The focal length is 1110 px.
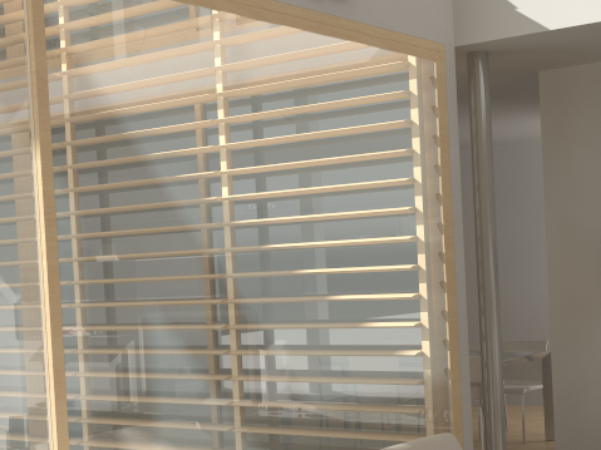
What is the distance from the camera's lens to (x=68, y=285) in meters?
3.96

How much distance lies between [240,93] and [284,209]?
540mm

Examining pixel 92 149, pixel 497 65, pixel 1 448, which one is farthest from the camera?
pixel 497 65

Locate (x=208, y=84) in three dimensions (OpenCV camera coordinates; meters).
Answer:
(-0.36, -0.56, 4.58)

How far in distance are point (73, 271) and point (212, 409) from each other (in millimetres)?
867

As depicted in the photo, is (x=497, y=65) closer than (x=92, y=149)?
No

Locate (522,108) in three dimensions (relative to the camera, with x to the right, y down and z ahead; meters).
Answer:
(1.74, -0.92, 8.68)

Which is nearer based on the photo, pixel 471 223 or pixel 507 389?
pixel 507 389

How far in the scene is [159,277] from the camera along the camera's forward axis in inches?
169

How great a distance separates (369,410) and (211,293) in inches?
47.3

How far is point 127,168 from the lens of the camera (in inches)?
166

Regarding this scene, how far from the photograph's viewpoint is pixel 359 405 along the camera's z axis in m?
5.23

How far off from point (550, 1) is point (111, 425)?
126 inches

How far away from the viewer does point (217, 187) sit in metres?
4.58

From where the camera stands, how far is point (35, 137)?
3931mm

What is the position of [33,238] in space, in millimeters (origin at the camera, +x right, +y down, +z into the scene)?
(-904, 51, 3900)

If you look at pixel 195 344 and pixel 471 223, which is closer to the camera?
pixel 195 344

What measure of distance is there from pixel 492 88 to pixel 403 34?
206 cm

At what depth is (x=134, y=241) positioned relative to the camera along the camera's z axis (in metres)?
4.22

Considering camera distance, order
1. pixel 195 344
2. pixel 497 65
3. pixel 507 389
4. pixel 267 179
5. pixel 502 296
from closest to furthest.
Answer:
pixel 195 344
pixel 267 179
pixel 497 65
pixel 507 389
pixel 502 296

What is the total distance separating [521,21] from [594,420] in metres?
2.53

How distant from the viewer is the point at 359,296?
528 centimetres

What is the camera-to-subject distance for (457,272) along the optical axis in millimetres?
5982
